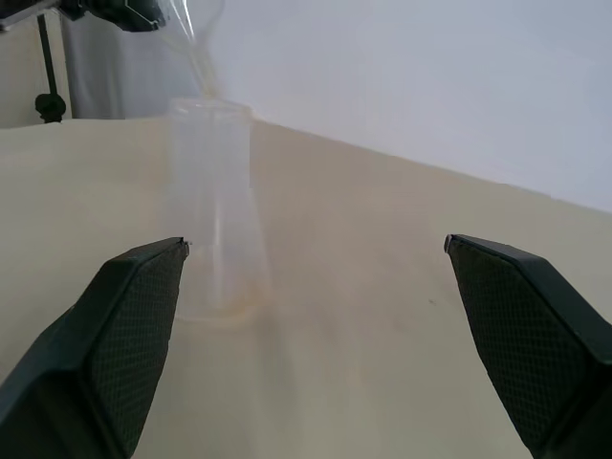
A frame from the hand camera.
Question: How far away from the viewer does the surface at 140,348 sit?
1) 32.3 cm
2) 15.2 cm
3) 3.4 cm
4) 7.2 cm
Answer: 4

Question: How far away from the viewer does the surface at 546,411 sit?
1) 6.4 cm
2) 10.3 cm
Answer: 1

Question: How far away from the viewer does the surface at 108,356 sit?
1) 3.5 cm
2) 6.0 cm
3) 10.3 cm
Answer: 2

Question: How far away from the viewer does the surface at 138,375 sit?
1) 13.2 cm
2) 24.4 cm
3) 7.1 cm
Answer: 3

Question: How far away from the viewer does the surface at 108,349 sit?
1) 6.0 cm
2) 11.1 cm
3) 20.3 cm
4) 37.2 cm
Answer: 1

